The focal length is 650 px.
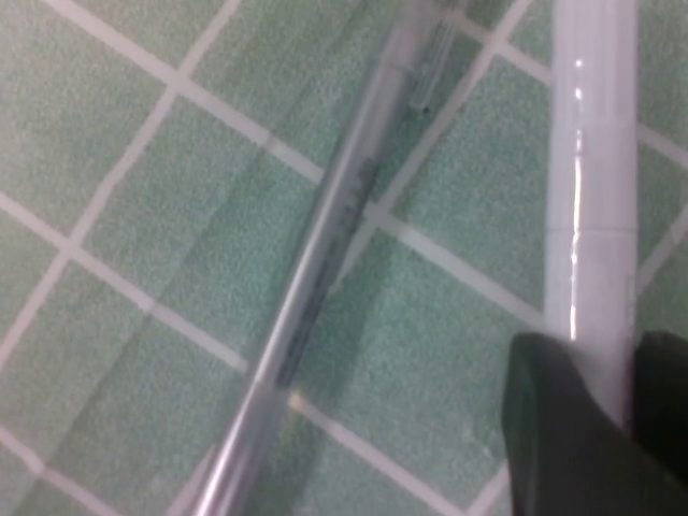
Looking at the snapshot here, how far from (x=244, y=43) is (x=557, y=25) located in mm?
60

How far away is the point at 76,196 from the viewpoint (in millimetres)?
131

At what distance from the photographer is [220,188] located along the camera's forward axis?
13.0cm

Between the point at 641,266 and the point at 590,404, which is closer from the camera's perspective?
the point at 590,404

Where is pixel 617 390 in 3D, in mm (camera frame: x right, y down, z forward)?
(49, 22, 114)

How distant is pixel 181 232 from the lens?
13.0 cm

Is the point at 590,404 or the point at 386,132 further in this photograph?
the point at 386,132

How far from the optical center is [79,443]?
5.16 inches

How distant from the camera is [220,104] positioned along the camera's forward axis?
13.0 cm

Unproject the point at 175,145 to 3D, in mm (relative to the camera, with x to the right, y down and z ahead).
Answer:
(-32, -24, 131)

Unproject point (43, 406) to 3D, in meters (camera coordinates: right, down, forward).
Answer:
(-0.059, 0.028, 0.132)

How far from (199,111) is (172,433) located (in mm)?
65

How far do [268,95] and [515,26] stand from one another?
5.0cm

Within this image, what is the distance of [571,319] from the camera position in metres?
0.115

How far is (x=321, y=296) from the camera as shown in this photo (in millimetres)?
128

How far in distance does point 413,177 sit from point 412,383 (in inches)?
1.58

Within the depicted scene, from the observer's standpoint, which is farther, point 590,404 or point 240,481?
point 240,481

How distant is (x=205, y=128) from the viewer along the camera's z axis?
0.428 ft

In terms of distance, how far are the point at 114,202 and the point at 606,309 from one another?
95mm

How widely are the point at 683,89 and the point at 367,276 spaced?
0.228 feet

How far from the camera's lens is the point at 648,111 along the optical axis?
0.407 ft
